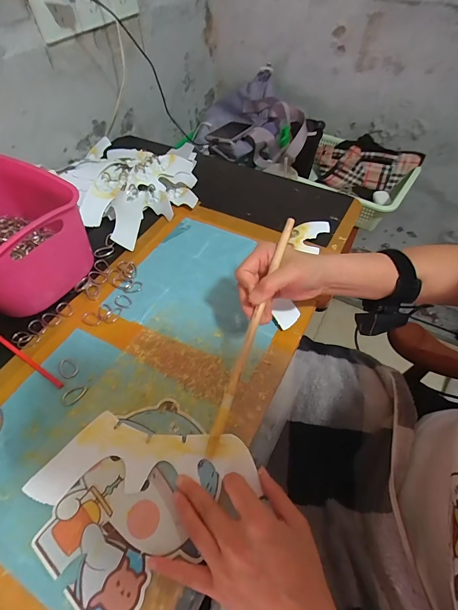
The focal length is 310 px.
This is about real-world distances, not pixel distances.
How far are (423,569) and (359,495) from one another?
99 mm

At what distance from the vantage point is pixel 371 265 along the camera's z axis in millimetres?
379

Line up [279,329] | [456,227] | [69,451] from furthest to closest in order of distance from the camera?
[456,227] → [279,329] → [69,451]

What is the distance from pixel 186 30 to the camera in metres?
0.829

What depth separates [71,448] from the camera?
0.335m

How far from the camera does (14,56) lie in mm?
519

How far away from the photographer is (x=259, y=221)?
581 mm

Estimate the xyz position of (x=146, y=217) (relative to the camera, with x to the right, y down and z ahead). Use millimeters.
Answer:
(-158, -169, 597)

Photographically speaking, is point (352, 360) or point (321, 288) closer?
point (321, 288)

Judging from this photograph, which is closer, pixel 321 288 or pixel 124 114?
pixel 321 288

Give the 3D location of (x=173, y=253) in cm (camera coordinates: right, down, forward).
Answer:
(-9.3, -8.7, 52.0)

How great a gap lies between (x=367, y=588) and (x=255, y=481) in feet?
0.606

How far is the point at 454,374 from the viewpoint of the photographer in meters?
0.479

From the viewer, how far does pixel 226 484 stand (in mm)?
285

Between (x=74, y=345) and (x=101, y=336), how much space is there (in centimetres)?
3.5

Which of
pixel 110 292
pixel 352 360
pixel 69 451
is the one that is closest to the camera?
pixel 69 451

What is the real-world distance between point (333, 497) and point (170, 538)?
25.2 cm

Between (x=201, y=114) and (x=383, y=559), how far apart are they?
1.186 meters

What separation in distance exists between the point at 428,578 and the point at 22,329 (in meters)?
0.563

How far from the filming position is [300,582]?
235mm

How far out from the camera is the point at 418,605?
30.7cm

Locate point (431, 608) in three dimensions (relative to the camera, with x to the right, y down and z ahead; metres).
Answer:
(0.198, 0.298, 0.304)
